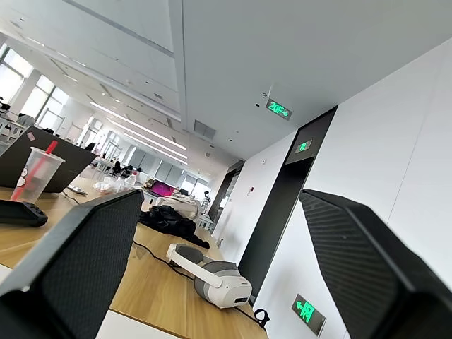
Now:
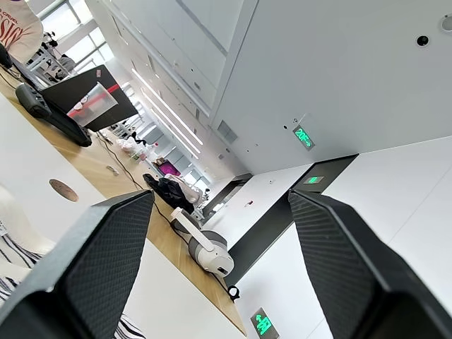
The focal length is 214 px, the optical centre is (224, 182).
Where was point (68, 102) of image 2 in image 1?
[14, 179]
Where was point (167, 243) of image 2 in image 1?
[167, 299]
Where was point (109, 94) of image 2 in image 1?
[50, 154]
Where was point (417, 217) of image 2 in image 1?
[420, 151]
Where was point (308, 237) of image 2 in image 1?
on the gripper
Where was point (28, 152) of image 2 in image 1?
out of view
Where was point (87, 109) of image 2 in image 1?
[34, 178]
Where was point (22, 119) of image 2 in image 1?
out of view
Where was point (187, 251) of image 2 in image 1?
[195, 293]
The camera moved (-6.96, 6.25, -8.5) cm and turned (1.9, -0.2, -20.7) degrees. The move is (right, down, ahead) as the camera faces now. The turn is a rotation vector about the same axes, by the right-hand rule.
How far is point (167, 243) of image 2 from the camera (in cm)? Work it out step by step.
Match in image 1: (167, 299)
Lens distortion: small
With the camera's turn undone = (167, 299) rotated by (-1.9, 0.2, 20.7) degrees = (127, 280)
Shift in x = 127 - 167 = -40 px
Pixels from centre = 127 - 224 = -97 px
Depth = (focal length · move right - pixels from centre · move ahead) / shift = (214 · (-6.96) - (-97) · (-8.5)) / (-40) = (-1489.44 - 824.5) / (-40) = -2313.94 / (-40) = 57.8 cm
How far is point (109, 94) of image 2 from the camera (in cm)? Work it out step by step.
Match in image 1: (50, 154)
Lens distortion: small
With the camera's turn undone = (50, 154) rotated by (-1.9, 0.2, 20.7) degrees = (72, 102)
Shift in x = 72 - 109 = -37 px
Pixels from centre = 72 - 224 = -152 px
Depth = (focal length · move right - pixels from centre · move ahead) / shift = (214 · (-6.96) - (-152) · (-8.5)) / (-37) = (-1489.44 - 1292) / (-37) = -2781.44 / (-37) = 75.2 cm
